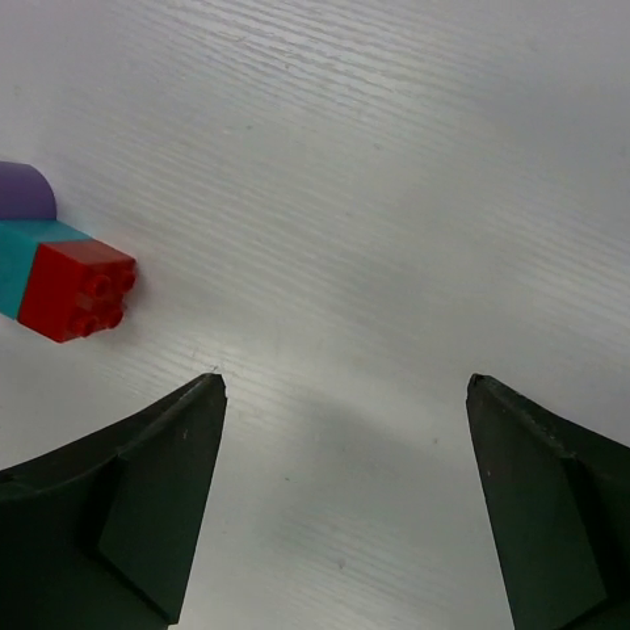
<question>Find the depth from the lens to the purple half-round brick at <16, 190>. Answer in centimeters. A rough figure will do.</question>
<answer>19 cm</answer>
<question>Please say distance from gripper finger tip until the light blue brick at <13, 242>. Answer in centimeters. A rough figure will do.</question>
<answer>13 cm</answer>
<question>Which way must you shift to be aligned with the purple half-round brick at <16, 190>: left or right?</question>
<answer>Left</answer>
